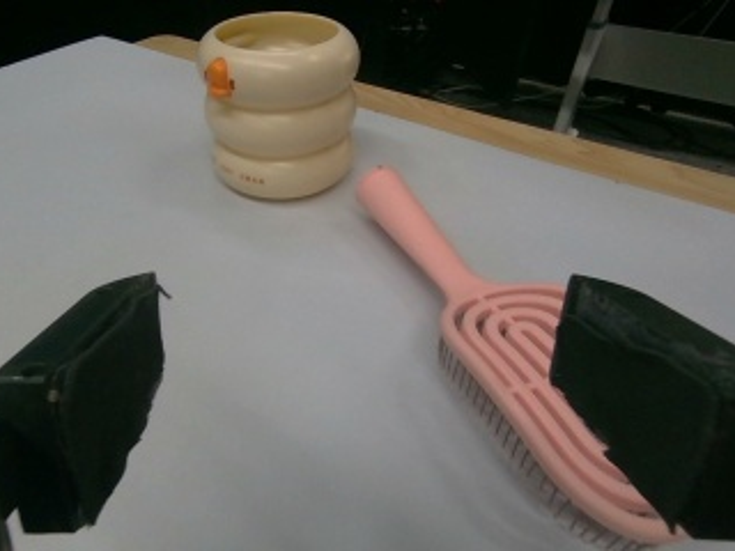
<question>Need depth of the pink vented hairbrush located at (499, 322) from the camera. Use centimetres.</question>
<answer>22.3 centimetres</answer>
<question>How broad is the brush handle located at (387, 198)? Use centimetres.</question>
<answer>2.2 centimetres</answer>
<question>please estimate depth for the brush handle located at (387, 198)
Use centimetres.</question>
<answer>29.0 centimetres</answer>
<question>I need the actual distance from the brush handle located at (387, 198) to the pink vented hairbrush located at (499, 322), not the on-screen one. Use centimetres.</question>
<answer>10.1 centimetres</answer>
